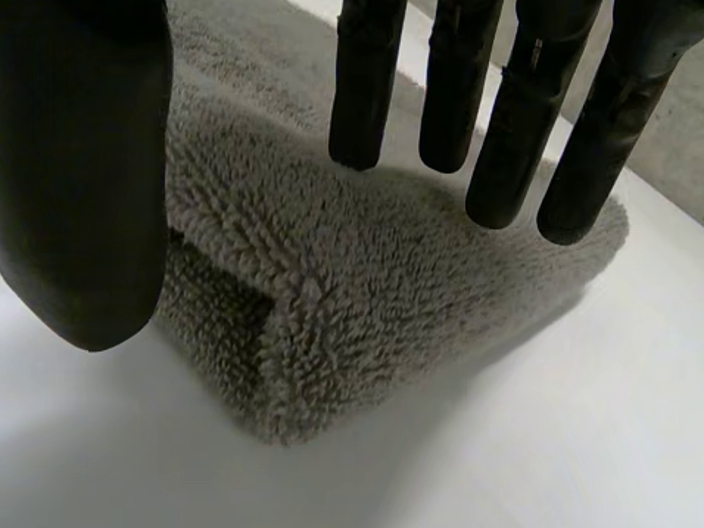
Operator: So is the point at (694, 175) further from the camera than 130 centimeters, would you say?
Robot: no
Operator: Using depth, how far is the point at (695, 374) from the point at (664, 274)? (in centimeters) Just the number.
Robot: 11.7
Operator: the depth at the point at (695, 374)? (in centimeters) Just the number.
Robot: 35.8
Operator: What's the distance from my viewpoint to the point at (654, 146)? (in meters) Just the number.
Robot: 0.599
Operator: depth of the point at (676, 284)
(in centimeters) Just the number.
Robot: 44.8
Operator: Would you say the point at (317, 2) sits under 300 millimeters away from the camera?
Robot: no
